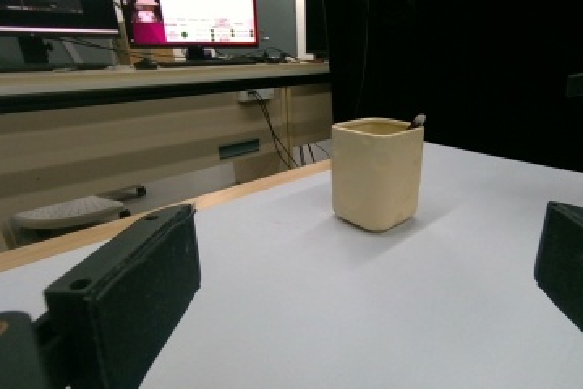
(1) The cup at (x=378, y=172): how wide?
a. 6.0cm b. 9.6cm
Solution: b
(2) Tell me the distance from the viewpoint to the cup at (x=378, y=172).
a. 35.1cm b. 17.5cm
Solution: a
